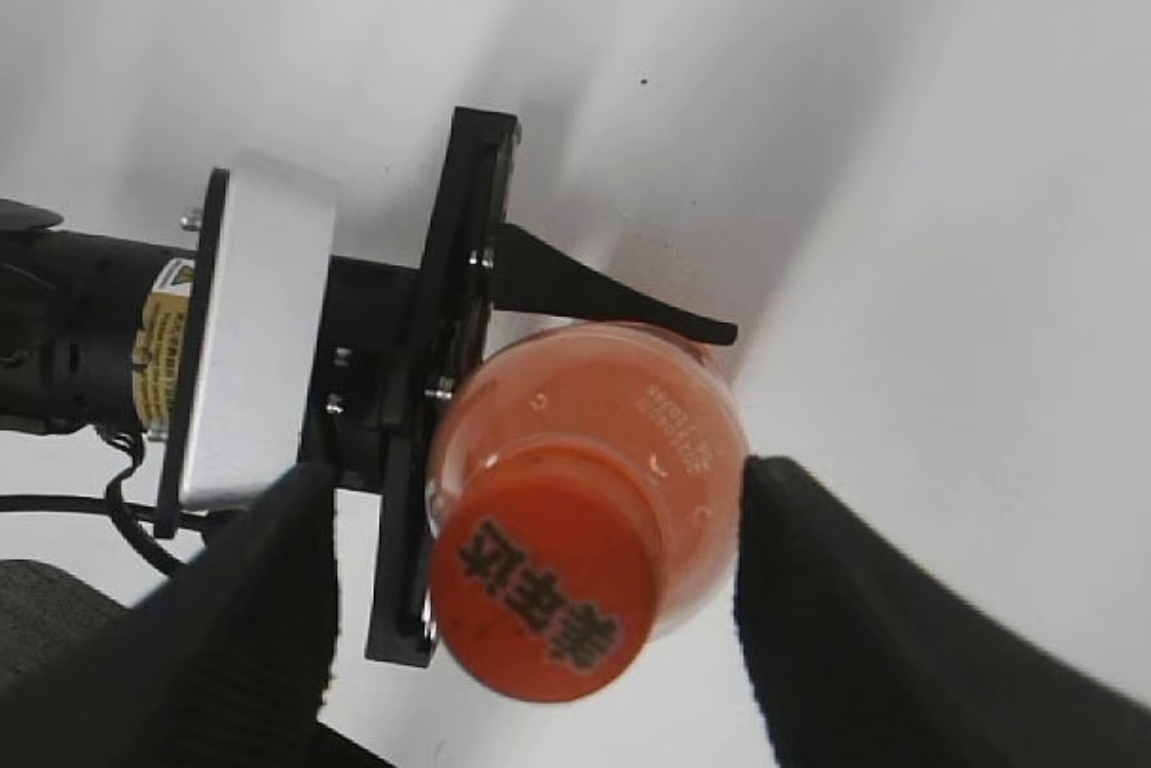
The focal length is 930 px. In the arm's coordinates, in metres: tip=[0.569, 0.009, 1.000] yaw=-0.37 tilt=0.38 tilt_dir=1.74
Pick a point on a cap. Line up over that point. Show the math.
Cap: at (548, 609)
Spot straight below the gripper: (540, 531)
Gap right in the image: about 0.003 m
Gap up in the image: about -0.007 m
Image right, in the arm's axes = (cos(yaw), sin(yaw)) = (cos(-0.37), sin(-0.37)) = (0.932, -0.362)
Image up, in the arm's axes = (-sin(yaw), cos(yaw)) = (0.362, 0.932)
Move = gap right * image right + gap up * image up = 0.003 * (0.932, -0.362) + (-0.007) * (0.362, 0.932) = (0.000, -0.008) m
Goal = tip + move = (0.569, 0.009) + (0.000, -0.008) = (0.569, 0.001) m
Length of the move = sqrt(0.000^2 + (-0.008)^2) = 0.008 m
Lined up before moving (within 0.02 m)? 0.008 < 0.02, so yes
